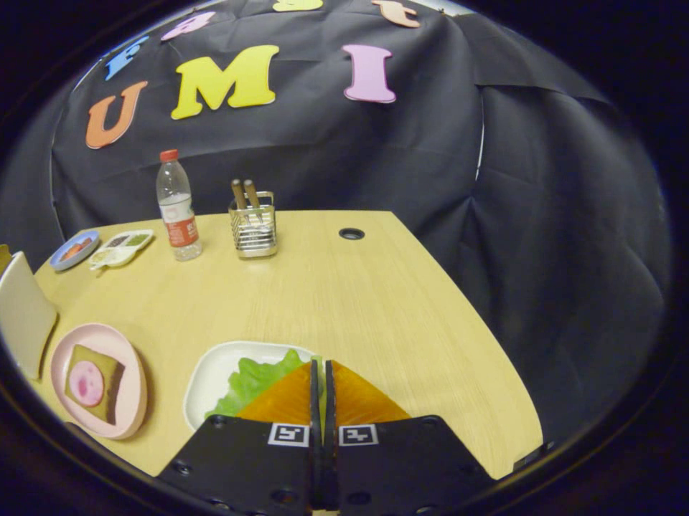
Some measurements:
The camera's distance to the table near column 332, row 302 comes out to 32 cm.
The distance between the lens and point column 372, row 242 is 49 cm.
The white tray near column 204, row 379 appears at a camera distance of 18 cm.
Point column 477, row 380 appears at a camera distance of 20 cm.
